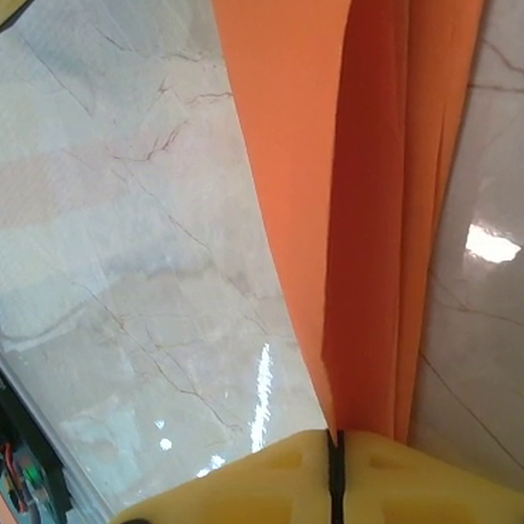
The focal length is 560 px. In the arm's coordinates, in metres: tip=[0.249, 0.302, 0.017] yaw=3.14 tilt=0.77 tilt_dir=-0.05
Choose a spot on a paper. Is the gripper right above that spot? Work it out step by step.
Paper: at (346, 9)
Spot straight below the gripper: (369, 436)
Error right in the image ≈ -0.001 m
Error up in the image ≈ 0.069 m
Image right, in the arm's axes = (cos(yaw), sin(yaw)) = (cos(3.14), sin(3.14)) = (-1.000, 0.002)
Image up, in the arm's axes = (-sin(yaw), cos(yaw)) = (-0.002, -1.000)
Move = error right * image right + error up * image up = -0.001 * (-1.000, 0.002) + 0.069 * (-0.002, -1.000) = (0.001, -0.069) m
Target = tip + move = (0.249, 0.302) + (0.001, -0.069) = (0.250, 0.233) m
Length of the move = sqrt(0.001^2 + (-0.069)^2) = 0.069 m
Lined up (within 0.02 m)? 0.069 >= 0.02, so no
